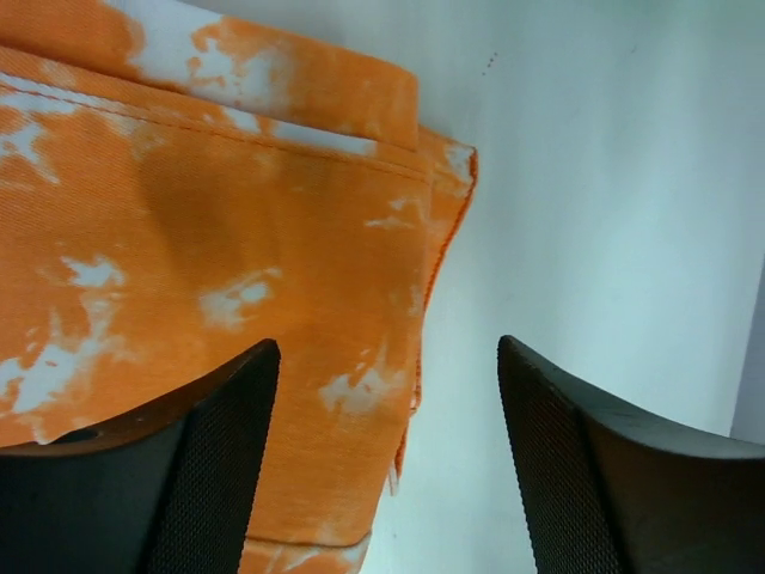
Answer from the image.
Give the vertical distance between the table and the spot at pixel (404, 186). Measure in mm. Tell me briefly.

It's 69 mm up.

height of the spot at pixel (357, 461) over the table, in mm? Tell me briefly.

Its height is 75 mm.

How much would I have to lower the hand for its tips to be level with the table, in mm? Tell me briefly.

The tips are 93 mm up.

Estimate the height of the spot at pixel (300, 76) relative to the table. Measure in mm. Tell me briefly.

It's 66 mm up.

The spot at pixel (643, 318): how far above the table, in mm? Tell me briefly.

It's 0 mm up.

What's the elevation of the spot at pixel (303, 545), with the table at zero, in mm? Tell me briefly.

Its height is 81 mm.

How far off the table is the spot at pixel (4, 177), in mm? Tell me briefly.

Its height is 66 mm.

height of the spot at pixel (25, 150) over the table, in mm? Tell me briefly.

Its height is 67 mm.

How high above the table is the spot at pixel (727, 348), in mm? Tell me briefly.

It's 0 mm up.

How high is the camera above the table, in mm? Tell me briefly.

It's 219 mm up.

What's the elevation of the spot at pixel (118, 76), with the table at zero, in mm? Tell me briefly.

Its height is 62 mm.

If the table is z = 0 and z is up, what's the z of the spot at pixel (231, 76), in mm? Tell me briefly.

It's 65 mm up.

